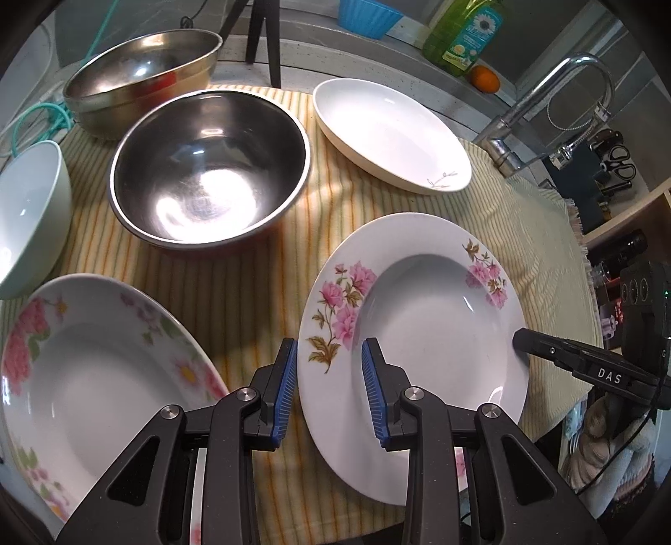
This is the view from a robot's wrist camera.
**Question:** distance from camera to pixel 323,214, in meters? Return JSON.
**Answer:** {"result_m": 0.180}

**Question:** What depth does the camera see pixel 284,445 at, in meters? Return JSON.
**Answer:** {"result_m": 0.124}

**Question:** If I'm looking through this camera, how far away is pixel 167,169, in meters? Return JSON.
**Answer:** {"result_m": 0.127}

